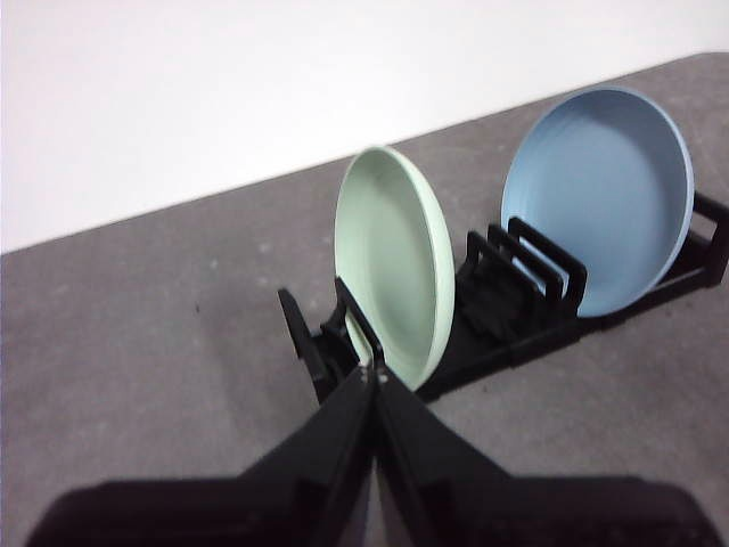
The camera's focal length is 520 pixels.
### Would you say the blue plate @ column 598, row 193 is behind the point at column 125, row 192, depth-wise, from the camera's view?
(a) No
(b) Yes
(a)

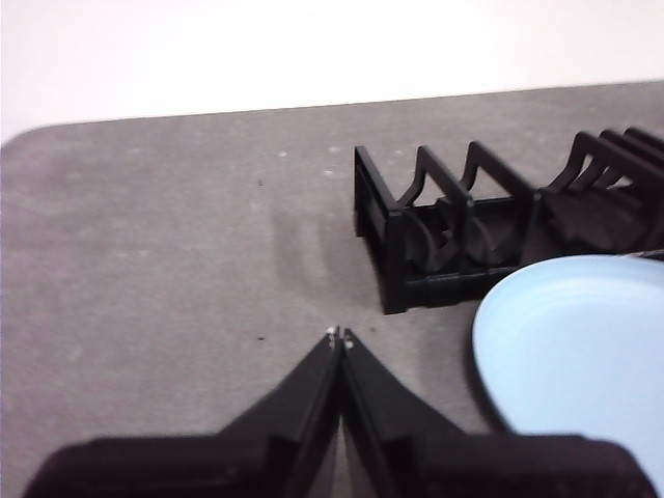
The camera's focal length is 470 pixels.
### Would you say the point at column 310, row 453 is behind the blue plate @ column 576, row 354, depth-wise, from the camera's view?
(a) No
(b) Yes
(a)

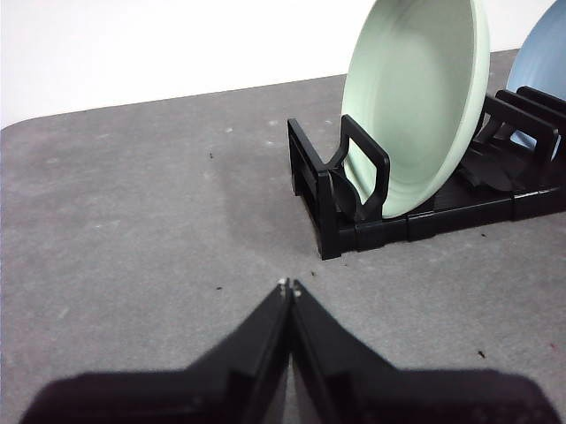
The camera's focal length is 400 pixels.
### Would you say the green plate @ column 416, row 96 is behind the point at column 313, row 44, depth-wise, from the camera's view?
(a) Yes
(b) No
(b)

